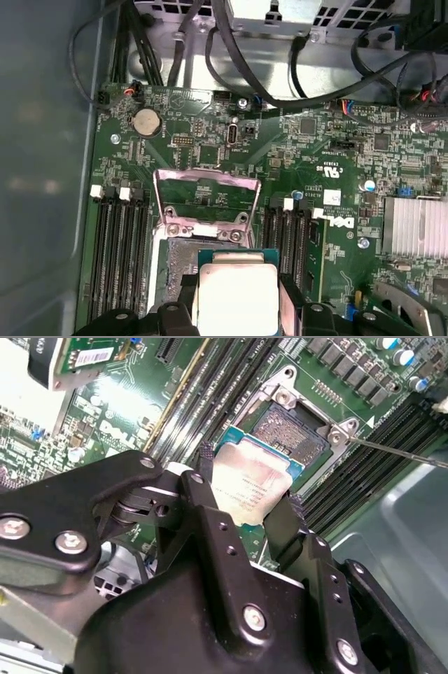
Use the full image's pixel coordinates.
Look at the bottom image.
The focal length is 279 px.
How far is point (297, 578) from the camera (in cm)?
10.3
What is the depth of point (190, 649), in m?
0.056
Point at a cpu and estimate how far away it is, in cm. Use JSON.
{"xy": [252, 477], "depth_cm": 14.3}
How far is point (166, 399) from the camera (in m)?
0.181
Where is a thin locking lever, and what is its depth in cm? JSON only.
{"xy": [399, 452], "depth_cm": 14.7}
